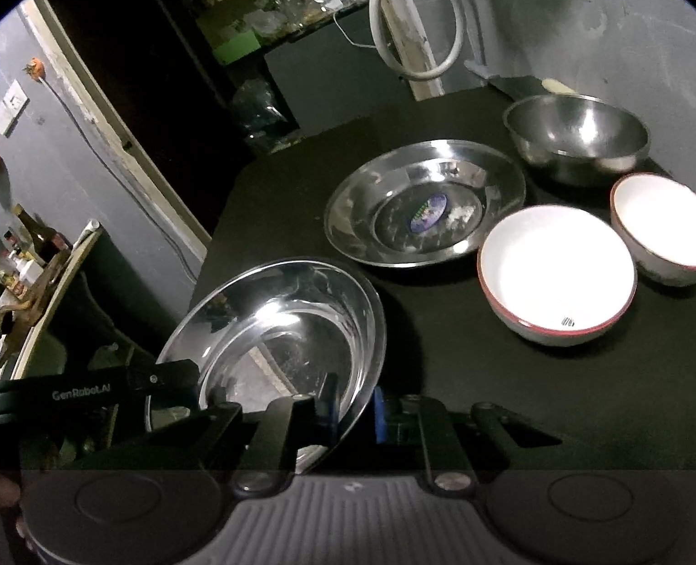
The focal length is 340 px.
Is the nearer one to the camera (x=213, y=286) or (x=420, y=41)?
(x=213, y=286)

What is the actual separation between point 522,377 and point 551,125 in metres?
0.21

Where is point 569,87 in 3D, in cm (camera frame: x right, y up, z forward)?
(26.0, 23.6, 28.6)

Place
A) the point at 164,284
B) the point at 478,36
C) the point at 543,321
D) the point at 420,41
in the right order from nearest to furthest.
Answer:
1. the point at 543,321
2. the point at 478,36
3. the point at 420,41
4. the point at 164,284

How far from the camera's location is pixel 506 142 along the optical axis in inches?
11.04

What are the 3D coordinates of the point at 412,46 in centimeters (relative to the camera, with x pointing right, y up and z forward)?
(12.8, 48.5, 55.7)

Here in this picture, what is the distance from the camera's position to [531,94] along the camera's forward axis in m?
0.32

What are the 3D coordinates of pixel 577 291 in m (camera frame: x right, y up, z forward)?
(0.118, -0.003, 0.145)

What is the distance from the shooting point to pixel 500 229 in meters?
0.17

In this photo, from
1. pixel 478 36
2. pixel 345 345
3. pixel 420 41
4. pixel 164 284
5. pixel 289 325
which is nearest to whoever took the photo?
pixel 345 345

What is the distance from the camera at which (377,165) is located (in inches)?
11.18

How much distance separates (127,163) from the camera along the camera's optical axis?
2.236 feet

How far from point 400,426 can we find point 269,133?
1.62 metres

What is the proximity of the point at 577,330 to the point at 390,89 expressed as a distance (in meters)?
1.03

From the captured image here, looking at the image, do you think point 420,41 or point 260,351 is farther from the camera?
point 420,41

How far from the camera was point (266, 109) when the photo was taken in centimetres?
144.4

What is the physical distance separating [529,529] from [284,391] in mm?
166

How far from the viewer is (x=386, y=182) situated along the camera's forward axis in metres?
0.28

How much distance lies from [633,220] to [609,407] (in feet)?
0.38

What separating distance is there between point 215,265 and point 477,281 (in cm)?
25.4

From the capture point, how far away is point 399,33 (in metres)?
0.55

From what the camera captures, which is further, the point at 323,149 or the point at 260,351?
the point at 323,149

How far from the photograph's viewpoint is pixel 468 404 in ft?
0.49
